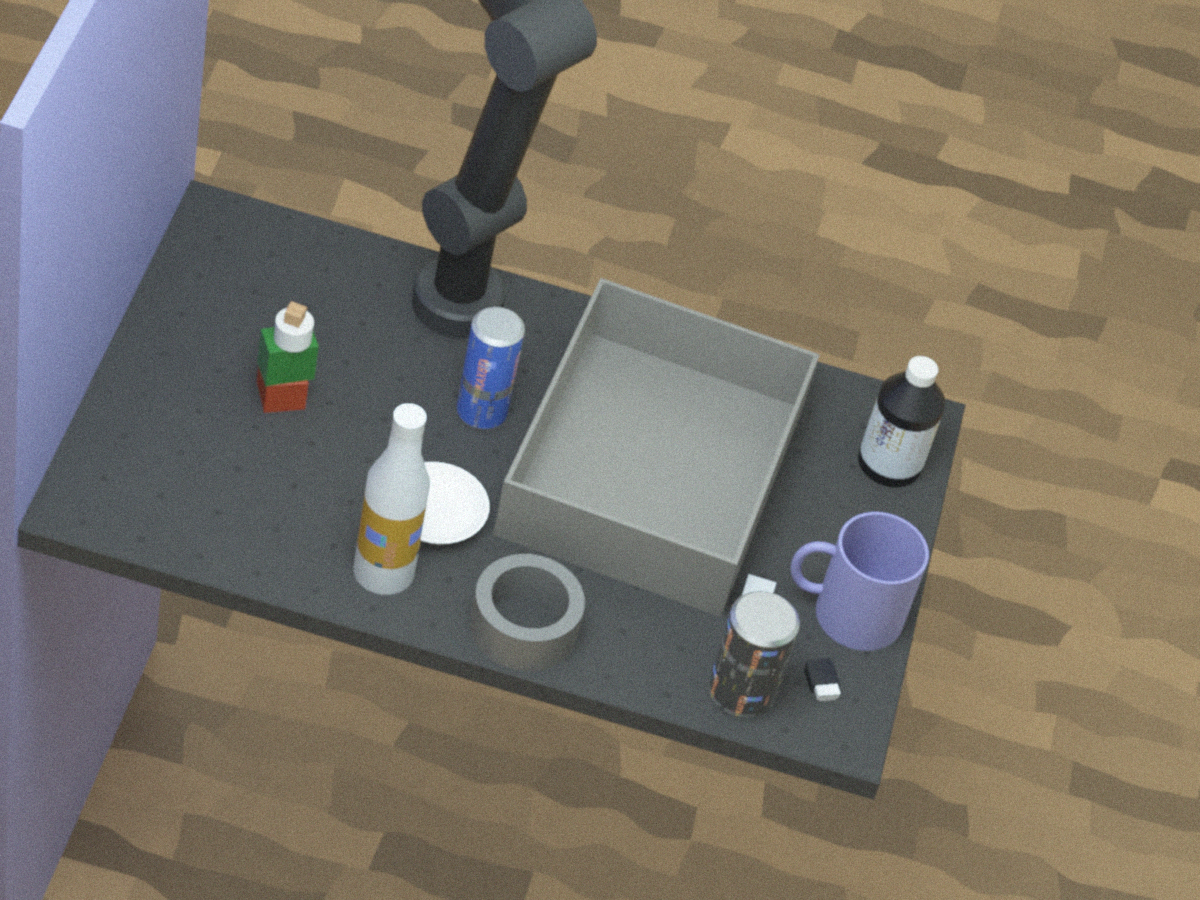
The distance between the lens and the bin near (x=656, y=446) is 3.19 metres.
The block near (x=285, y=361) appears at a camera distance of 3.08 metres.
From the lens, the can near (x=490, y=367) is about 3.09 metres away.
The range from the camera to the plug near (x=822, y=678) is 3.01 metres.
